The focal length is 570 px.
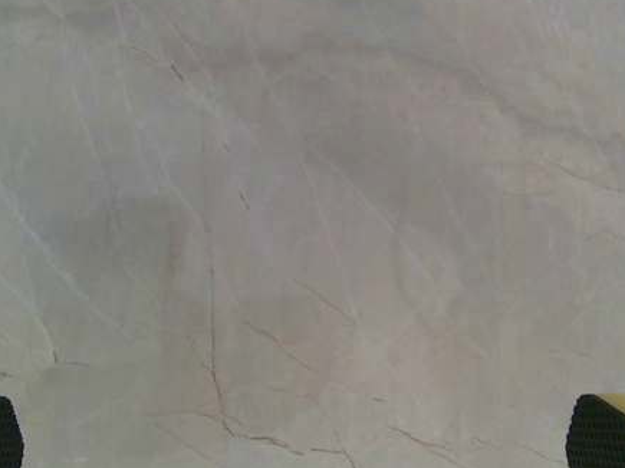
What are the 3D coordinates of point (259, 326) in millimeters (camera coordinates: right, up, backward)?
(-15, -25, -155)

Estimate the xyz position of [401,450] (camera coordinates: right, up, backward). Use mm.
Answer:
(26, -63, -167)

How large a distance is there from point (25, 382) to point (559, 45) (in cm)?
18.9

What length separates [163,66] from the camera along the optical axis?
0.147 meters

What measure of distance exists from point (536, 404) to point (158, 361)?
4.65 inches

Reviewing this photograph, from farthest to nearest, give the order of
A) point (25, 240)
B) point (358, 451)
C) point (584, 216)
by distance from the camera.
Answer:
point (584, 216) → point (358, 451) → point (25, 240)

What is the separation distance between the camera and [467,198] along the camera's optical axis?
175 millimetres

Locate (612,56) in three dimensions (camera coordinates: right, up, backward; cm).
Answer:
(10.3, 6.1, -19.4)

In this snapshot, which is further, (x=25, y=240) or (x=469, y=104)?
(x=469, y=104)

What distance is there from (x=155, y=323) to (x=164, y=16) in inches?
3.22

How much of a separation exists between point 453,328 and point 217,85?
9.9 cm

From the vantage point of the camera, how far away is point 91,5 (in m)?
0.141

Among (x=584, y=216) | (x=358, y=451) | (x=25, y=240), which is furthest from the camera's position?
(x=584, y=216)

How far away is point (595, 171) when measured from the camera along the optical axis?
19.1 centimetres

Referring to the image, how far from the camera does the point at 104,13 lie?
14.2 centimetres

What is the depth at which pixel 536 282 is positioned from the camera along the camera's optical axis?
7.20 inches

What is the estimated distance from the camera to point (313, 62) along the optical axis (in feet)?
0.526

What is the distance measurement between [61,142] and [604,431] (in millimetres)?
130

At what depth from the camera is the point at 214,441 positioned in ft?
0.494

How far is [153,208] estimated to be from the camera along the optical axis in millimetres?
146

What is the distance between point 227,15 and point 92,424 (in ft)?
0.373

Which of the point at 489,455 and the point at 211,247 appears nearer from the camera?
the point at 211,247

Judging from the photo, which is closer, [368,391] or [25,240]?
[25,240]
